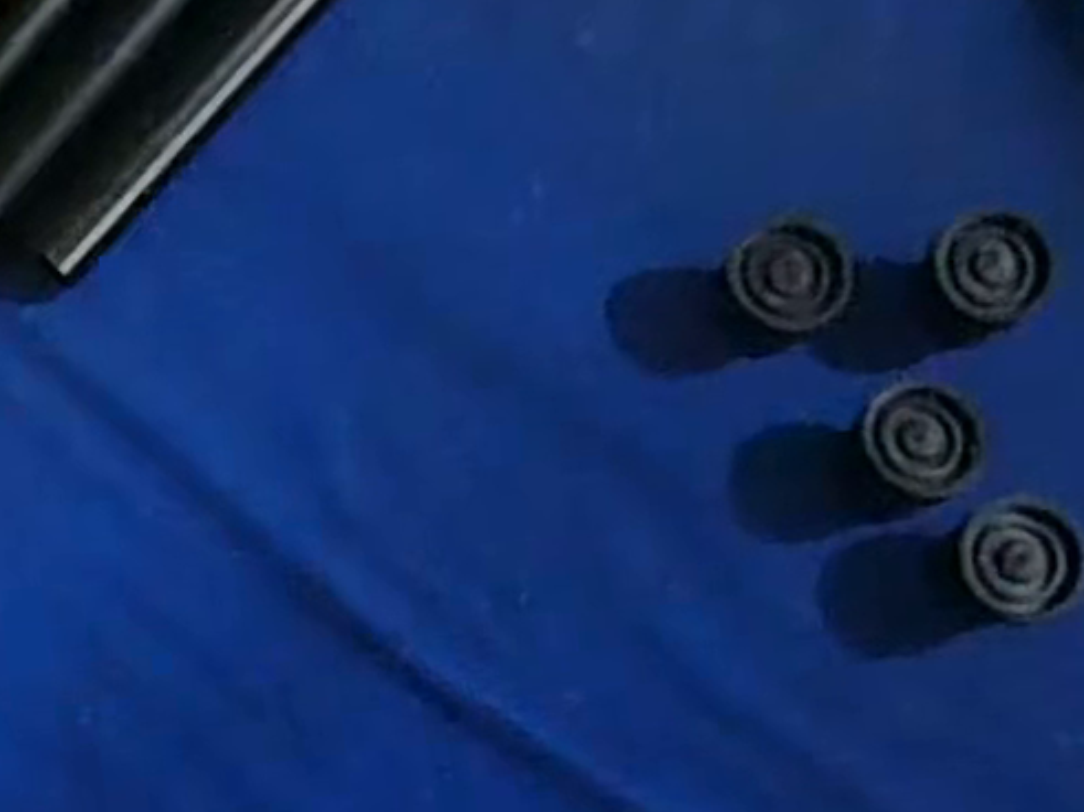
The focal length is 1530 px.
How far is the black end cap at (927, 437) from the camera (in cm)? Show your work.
Edge pixels: (859, 443), (982, 443)
Real size ≈ 3.5 cm
Size in the image = 982 - 859 = 123 px
Distance from the camera = focal length · real size / size in the image = 1530 · 3.5 / 123 = 43.5 cm
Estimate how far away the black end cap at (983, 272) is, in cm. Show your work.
Edge pixels: (930, 268), (1052, 268)
Real size ≈ 3.6 cm
Size in the image = 1052 - 930 = 122 px
Distance from the camera = focal length · real size / size in the image = 1530 · 3.6 / 122 = 45.1 cm
